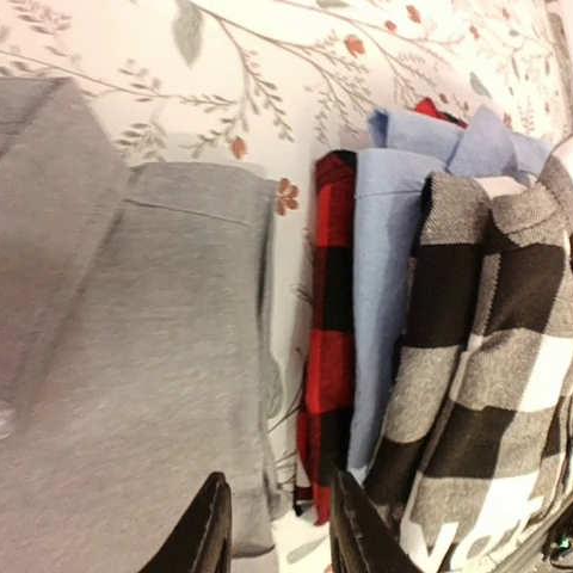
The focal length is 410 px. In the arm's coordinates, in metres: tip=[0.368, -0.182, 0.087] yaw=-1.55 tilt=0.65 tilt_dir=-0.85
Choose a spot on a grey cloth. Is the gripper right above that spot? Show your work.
Grey cloth: at (82, 295)
Spot straight below the gripper: (196, 409)
Gap right in the picture ≈ -0.040 m
Gap up in the picture ≈ 0.046 m
Picture right, in the arm's axes = (cos(yaw), sin(yaw)) = (cos(-1.55), sin(-1.55)) = (0.021, -1.000)
Picture up, in the arm's axes = (-sin(yaw), cos(yaw)) = (1.000, 0.021)
Move = gap right × picture right + gap up × picture up = -0.040 × (0.021, -1.000) + 0.046 × (1.000, 0.021) = (0.045, 0.041) m
New position = tip + move = (0.368, -0.182) + (0.045, 0.041) = (0.413, -0.141) m
Length of the move = √(0.045² + 0.041²) = 0.061 m
Lined up (within 0.02 m)? 0.061 ≥ 0.02, so no
